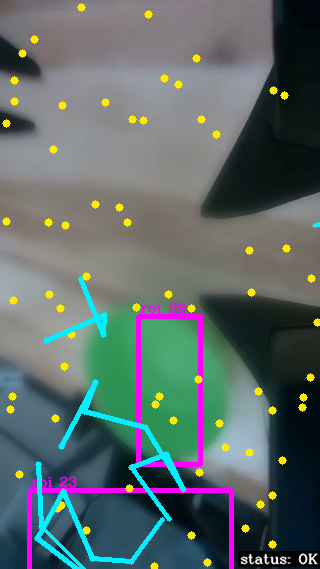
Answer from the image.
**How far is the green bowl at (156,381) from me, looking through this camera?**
256mm.

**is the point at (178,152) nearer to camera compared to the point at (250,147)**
No.

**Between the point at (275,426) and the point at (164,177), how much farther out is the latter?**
185mm.

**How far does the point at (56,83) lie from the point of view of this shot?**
250mm.

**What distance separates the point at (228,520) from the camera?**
237mm.

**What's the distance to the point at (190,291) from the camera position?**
227mm.

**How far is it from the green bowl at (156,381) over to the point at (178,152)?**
190mm.

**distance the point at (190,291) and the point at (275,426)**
193mm.

